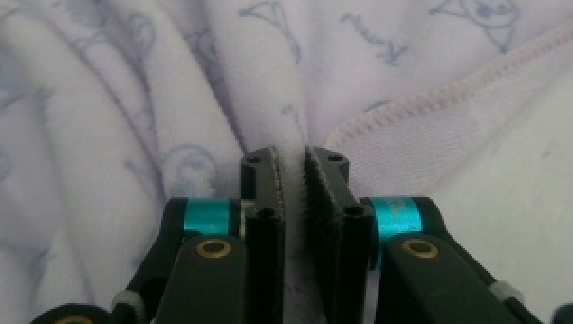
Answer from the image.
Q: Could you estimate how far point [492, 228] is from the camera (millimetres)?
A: Looks like 115mm.
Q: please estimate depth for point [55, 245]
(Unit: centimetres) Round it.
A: Depth: 10cm.
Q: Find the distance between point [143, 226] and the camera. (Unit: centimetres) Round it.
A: About 10cm.
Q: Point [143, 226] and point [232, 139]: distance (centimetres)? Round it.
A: 3cm
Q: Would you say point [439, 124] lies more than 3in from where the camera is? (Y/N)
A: Y
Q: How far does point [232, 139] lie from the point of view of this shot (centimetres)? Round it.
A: 11cm.
